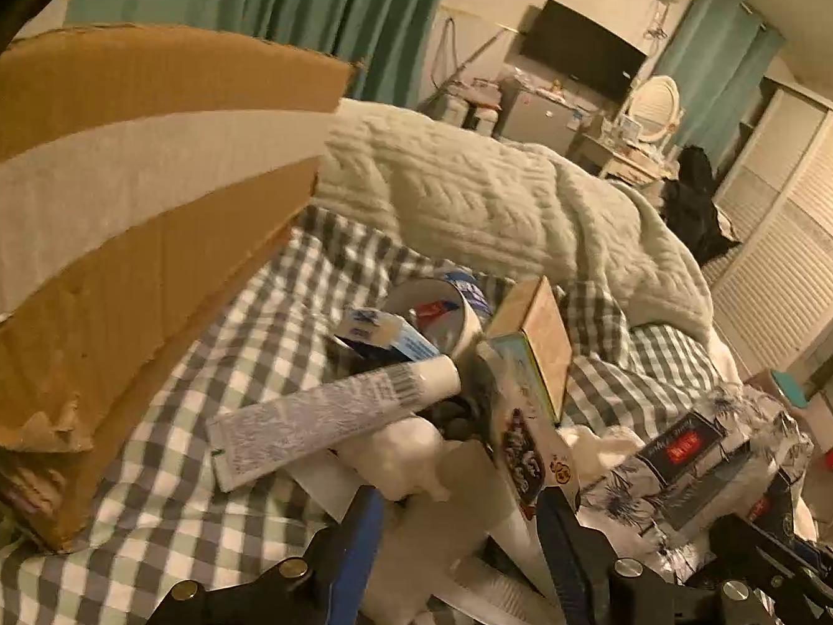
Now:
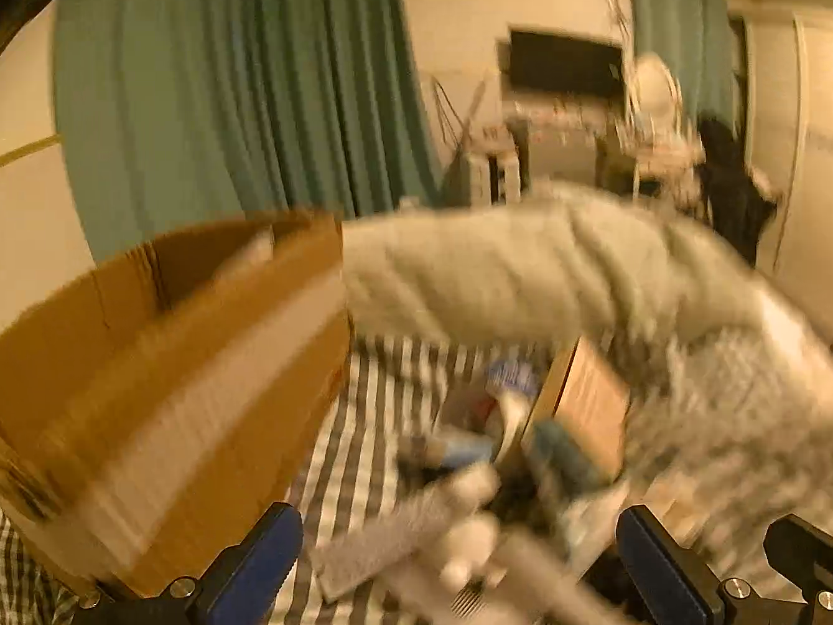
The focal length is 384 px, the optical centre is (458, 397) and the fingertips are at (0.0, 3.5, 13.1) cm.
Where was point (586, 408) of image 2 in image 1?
[543, 339]
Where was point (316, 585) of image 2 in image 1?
[209, 467]
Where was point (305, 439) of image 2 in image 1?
[230, 288]
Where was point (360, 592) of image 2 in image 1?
[260, 488]
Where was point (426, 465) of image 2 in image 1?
[367, 348]
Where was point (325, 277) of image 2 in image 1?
[317, 116]
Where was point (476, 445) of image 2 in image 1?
[425, 342]
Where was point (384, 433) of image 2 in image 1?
[313, 310]
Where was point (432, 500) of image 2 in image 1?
[381, 382]
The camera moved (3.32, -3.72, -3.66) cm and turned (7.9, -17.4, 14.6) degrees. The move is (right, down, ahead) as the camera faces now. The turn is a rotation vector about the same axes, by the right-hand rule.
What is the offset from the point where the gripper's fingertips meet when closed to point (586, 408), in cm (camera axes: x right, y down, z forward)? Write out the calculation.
In image 1: (543, 339)
Lens distortion: small
With the camera's turn undone = (543, 339) rotated by (-7.9, 17.4, -14.6) degrees = (662, 351)
Disparity in x = 662 - 586 = 76 px
Pixels from centre = 662 - 458 = 204 px
Depth = (focal length * move right - pixels from centre * move ahead) / disparity = (384 * 3.32 - 204 * (-3.66)) / 76 = (1274.88 - (-746.64)) / 76 = 2021.52 / 76 = 26.6 cm
Right of the camera ≈ 9.2 cm
Down from the camera ≈ 0.8 cm
Offset = (right, down, depth) - fingertips = (9.2, 0.8, 26.6) - (0.0, 3.5, 13.1) = (9.2, -2.7, 13.5) cm
Between the fingers? no
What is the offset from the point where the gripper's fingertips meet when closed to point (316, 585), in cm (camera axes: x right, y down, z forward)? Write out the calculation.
In image 1: (209, 467)
Lens distortion: too large to triangulate
Depth ≈ 19.3 cm
Right of the camera ≈ -8.3 cm
Down from the camera ≈ 10.9 cm
Offset = (right, down, depth) - fingertips = (-8.3, 10.9, 19.3) - (0.0, 3.5, 13.1) = (-8.3, 7.4, 6.2) cm
Between the fingers? no
